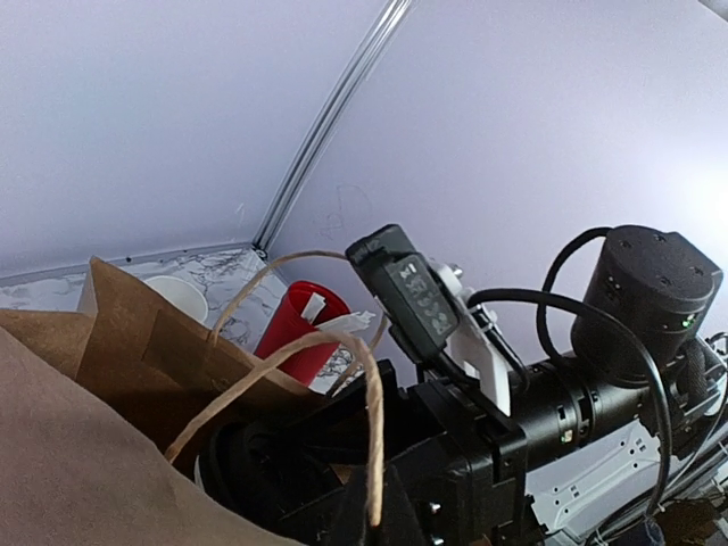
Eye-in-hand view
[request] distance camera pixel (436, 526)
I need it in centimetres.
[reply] 12.6 cm
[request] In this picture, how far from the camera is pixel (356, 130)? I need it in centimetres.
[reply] 74.9 cm
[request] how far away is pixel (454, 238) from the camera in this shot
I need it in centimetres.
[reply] 67.8 cm
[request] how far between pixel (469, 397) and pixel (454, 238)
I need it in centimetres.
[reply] 54.3 cm
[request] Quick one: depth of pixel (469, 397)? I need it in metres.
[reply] 0.161 m
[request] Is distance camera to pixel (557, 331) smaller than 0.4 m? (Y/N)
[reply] N
